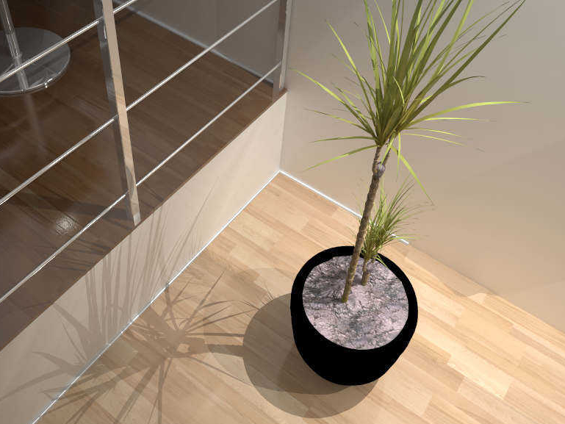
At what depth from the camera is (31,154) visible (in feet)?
6.76

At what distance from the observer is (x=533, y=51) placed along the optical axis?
1684 millimetres

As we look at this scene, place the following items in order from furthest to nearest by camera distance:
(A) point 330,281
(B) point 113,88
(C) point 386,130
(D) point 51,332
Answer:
(A) point 330,281, (D) point 51,332, (B) point 113,88, (C) point 386,130

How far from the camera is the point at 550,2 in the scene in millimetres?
1570

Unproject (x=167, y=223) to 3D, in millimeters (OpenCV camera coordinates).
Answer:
(-371, 36, 2086)

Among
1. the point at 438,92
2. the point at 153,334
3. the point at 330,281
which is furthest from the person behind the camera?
the point at 153,334

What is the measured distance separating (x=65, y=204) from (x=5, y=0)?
2.57 feet

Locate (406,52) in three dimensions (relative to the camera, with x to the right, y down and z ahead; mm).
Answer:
(225, -288, 1141)

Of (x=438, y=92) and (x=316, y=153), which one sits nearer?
(x=438, y=92)

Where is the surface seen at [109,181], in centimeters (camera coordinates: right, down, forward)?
(-54, -10, 202)

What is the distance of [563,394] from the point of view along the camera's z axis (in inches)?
86.4

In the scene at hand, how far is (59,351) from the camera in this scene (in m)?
1.93

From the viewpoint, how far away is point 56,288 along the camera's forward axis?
1.78m

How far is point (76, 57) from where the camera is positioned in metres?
2.37

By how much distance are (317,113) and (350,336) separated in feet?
2.75

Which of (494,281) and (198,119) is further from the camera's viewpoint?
(494,281)

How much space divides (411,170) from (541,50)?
2.15ft

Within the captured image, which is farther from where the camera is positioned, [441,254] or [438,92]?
[441,254]

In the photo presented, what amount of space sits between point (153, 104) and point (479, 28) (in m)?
1.13

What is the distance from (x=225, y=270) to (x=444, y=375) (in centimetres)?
82

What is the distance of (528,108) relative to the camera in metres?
1.81

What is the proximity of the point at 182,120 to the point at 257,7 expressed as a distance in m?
0.47

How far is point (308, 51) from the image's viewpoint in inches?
85.0
